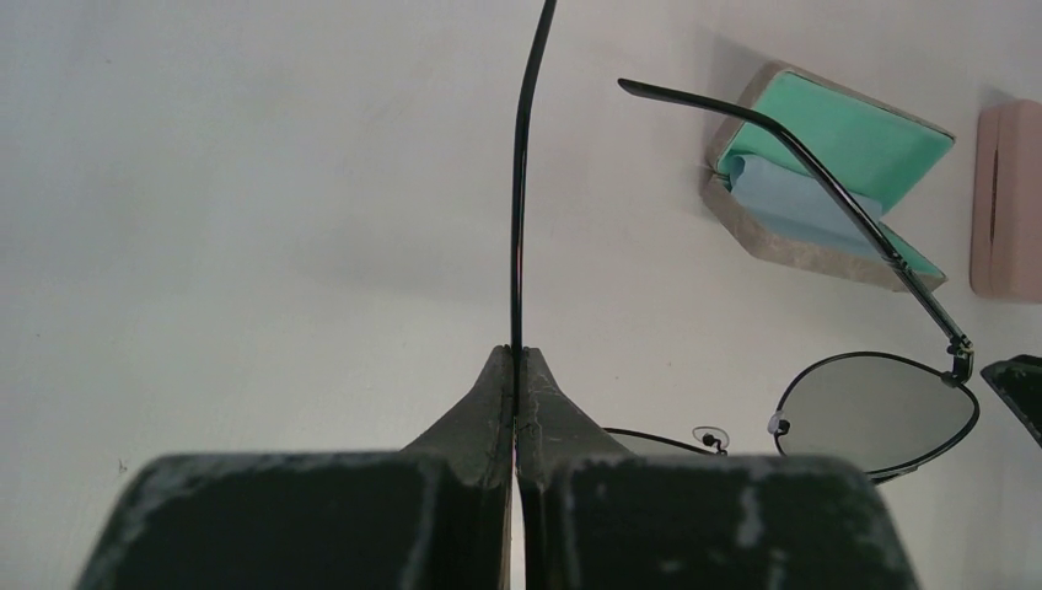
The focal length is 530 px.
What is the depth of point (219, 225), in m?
0.221
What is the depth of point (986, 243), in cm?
42.7
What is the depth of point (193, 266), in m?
0.217
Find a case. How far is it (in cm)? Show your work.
Pixel: (1008, 199)
Edge pixels: (1006, 105), (1006, 299)
Size in the image = 299 - 105 = 194 px
Physical size ≈ 16.2 cm
Depth = focal length × physical size / size in the image = 530 × 16.2 / 194 = 44.3 cm
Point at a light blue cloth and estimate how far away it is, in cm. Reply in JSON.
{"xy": [779, 196], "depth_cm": 32.7}
